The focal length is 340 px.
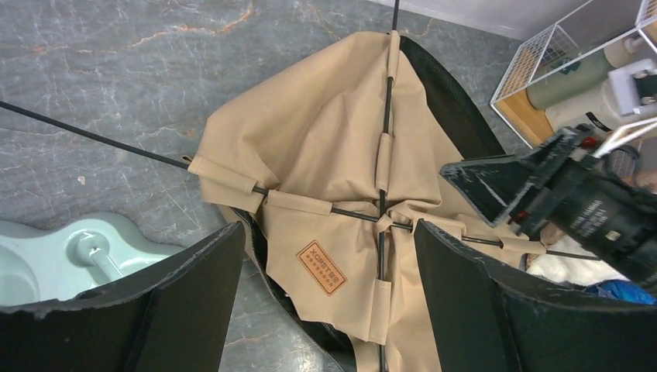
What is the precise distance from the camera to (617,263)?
25.1cm

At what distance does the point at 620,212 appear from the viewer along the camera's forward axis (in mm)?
246

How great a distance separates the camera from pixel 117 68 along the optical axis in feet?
1.328

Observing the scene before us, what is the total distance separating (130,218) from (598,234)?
45.3 cm

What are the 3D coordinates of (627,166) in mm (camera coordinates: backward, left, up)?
(-659, -584, 41)

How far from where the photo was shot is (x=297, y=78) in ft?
1.385

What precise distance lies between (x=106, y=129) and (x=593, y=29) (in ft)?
2.763

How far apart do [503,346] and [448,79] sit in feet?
1.600

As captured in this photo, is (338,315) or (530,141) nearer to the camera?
(338,315)

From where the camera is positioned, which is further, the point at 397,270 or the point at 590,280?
the point at 590,280

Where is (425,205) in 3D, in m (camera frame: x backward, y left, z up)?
(-0.416, -0.114, -0.024)

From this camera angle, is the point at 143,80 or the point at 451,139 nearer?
the point at 143,80

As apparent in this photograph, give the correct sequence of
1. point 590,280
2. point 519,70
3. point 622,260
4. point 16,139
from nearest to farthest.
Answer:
1. point 622,260
2. point 16,139
3. point 590,280
4. point 519,70

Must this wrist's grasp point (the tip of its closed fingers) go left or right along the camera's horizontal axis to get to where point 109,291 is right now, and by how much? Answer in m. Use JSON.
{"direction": "left", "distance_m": 0.048}

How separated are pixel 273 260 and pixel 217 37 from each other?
31.4cm

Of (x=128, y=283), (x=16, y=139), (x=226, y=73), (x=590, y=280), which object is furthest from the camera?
(x=590, y=280)

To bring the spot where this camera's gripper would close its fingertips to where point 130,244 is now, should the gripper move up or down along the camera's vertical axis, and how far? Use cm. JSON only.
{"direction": "down", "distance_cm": 3.9}

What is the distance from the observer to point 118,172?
1.259 ft

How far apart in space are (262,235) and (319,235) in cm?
7.0

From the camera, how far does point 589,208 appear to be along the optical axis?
10.06 inches

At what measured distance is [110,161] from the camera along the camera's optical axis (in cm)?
38.3

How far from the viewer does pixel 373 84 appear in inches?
17.20

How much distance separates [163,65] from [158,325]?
0.437 metres

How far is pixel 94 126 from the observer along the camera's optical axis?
0.384 meters

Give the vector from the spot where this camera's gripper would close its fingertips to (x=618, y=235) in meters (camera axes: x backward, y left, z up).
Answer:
(-0.096, -0.213, -0.018)

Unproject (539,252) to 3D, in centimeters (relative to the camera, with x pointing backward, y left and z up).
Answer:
(-46.4, -28.8, -9.2)

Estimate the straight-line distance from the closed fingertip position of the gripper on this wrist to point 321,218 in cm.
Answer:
25.1
